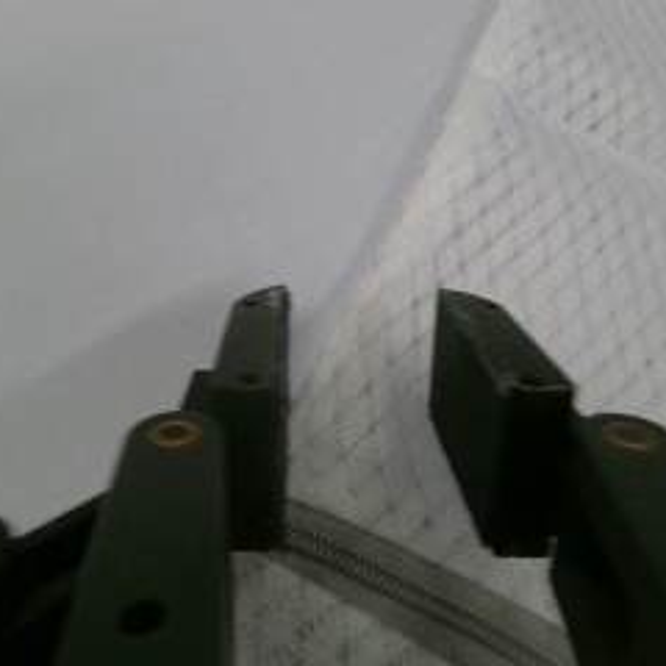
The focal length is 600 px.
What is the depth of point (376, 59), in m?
0.15
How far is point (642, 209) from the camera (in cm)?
14.5
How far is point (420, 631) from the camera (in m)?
0.09
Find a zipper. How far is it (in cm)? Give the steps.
Position in the image: (464, 622)
Opposite edges: (406, 630), (437, 568)
Size in pixels = sqrt((437 - 406)^2 + (630 - 568)^2) = 69 px
True size: about 1.0 cm
Distance from the camera = focal length * true size / size in pixels = 600 * 1.0 / 69 = 8.7 cm
